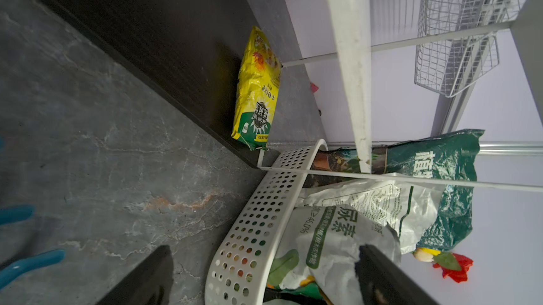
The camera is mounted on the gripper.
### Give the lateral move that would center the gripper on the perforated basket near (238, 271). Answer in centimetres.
left 2.6

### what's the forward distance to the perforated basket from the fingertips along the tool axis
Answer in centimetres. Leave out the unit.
7.7

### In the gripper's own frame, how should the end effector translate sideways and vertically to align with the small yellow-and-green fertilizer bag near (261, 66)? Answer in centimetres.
left 0.2, up 3.8

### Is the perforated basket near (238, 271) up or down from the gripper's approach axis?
down

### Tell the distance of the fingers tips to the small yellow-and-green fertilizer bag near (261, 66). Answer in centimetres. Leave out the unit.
22.9

